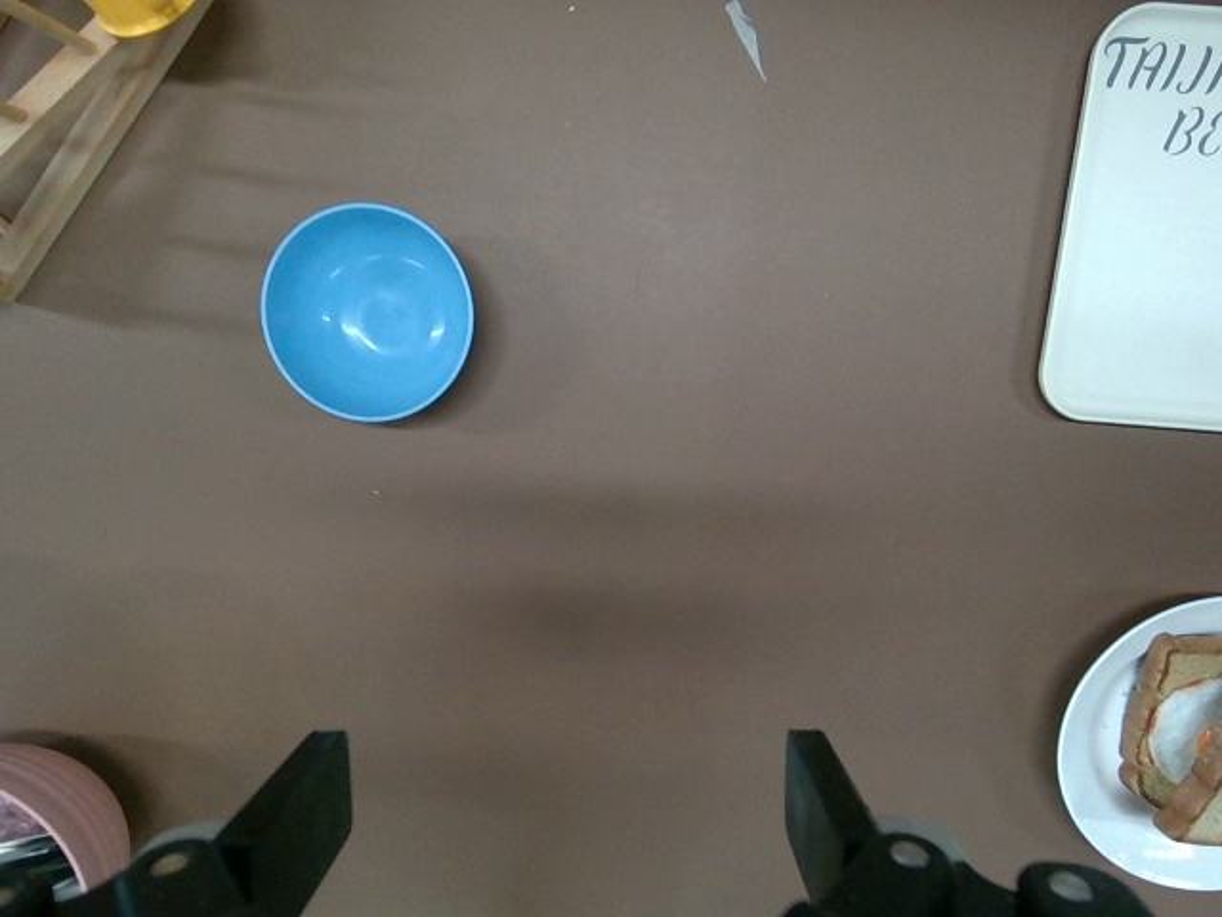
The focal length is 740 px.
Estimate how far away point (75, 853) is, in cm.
48.1
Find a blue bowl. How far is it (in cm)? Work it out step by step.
Position in the image: (367, 291)
Opposite edges: (367, 203), (367, 421)
Apparent size = 421 - 203 = 218 px
True size: about 13.6 cm
Distance = focal length * true size / apparent size = 740 * 13.6 / 218 = 46.2 cm
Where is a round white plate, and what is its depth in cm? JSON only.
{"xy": [1114, 820], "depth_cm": 53.5}
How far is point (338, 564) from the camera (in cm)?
53.8
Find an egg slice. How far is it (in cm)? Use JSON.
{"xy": [1190, 711], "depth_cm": 50.5}
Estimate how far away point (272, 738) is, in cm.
56.0
